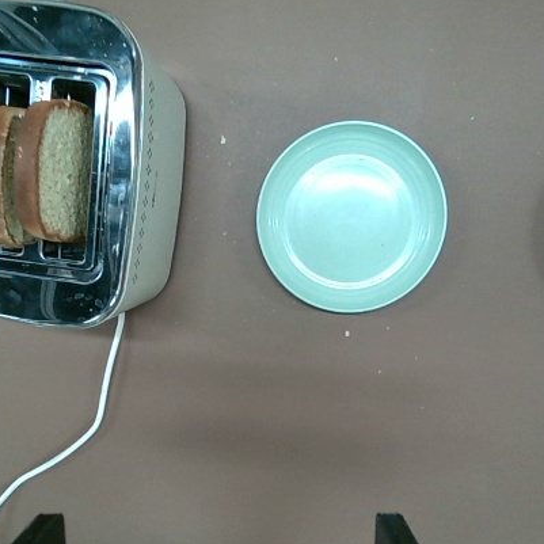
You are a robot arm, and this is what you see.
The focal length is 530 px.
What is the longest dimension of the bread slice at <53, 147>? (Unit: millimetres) I'd say 102 mm.
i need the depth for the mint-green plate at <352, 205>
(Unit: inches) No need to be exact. It's 22 in away.
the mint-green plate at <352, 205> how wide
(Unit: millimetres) Around 198 mm, I'd say.
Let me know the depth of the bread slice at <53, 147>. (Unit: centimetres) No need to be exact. 38 cm, roughly.
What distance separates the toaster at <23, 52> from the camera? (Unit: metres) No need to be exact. The depth is 0.40 m.
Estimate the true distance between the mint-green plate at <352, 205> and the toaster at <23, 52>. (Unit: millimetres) Best guess: 337 mm.
